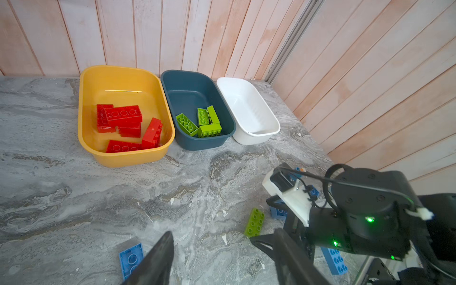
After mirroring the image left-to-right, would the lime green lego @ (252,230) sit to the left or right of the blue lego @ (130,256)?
Left.

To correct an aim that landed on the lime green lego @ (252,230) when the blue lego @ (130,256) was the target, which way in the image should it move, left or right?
Left.

